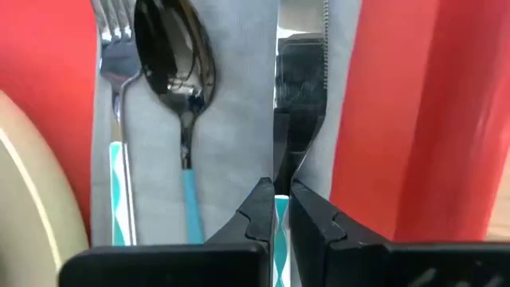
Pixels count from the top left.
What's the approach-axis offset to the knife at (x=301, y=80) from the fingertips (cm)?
0.8 cm.
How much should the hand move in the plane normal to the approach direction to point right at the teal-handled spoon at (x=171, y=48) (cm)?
4.9 cm to the left, 5.5 cm up.
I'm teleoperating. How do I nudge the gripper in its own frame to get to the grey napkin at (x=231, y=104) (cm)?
2.3 cm to the left, 3.2 cm up, 2.0 cm forward.
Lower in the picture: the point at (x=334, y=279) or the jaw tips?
The point at (x=334, y=279).
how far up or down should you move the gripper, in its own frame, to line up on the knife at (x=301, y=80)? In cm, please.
4.4 cm up.
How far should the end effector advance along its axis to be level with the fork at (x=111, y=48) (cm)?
3.4 cm.
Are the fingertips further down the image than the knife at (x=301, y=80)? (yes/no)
Yes.
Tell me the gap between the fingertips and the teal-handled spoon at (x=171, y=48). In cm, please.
7.8 cm.
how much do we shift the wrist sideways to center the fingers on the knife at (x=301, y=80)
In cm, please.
0.6 cm to the right.
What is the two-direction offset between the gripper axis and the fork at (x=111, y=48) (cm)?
8.0 cm to the left, 5.6 cm up.
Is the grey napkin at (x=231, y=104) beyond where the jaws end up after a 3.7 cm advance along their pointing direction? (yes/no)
No.
